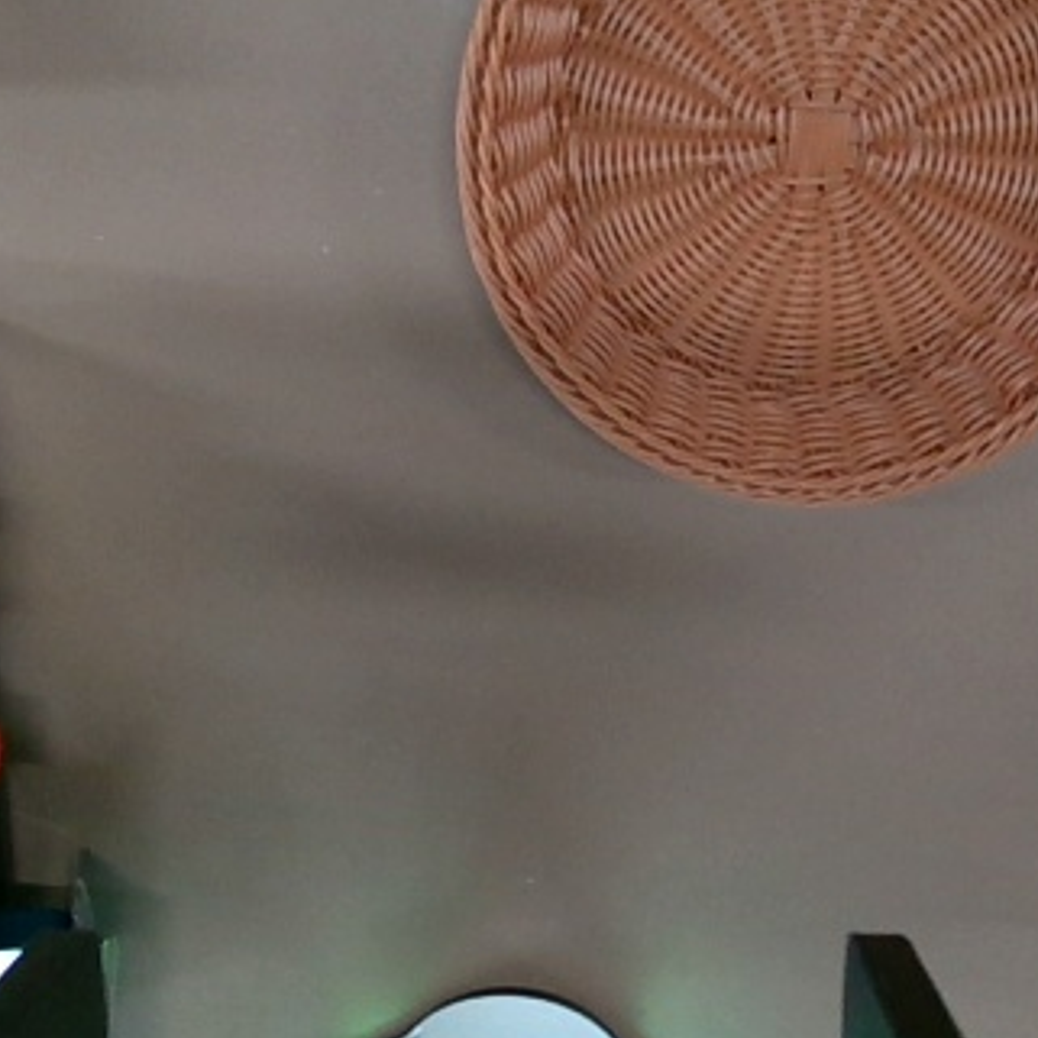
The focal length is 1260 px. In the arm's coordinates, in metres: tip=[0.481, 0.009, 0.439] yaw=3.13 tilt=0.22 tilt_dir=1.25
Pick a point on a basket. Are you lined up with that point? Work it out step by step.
Basket: at (845, 66)
Going straight down, the gripper lands at: (607, 322)
Error right in the image ≈ 0.097 m
Error up in the image ≈ 0.104 m
Image right, in the arm's axes = (cos(yaw), sin(yaw)) = (cos(3.13), sin(3.13)) = (-1.000, 0.012)
Image up, in the arm's axes = (-sin(yaw), cos(yaw)) = (-0.012, -1.000)
Move = error right × image right + error up × image up = 0.097 × (-1.000, 0.012) + 0.104 × (-0.012, -1.000) = (-0.098, -0.103) m
Goal = tip + move = (0.481, 0.009) + (-0.098, -0.103) = (0.383, -0.094) m
Distance to move = √((-0.098)² + (-0.103)²) = 0.142 m
Lined up (within 0.02 m)? 0.142 ≥ 0.02, so no
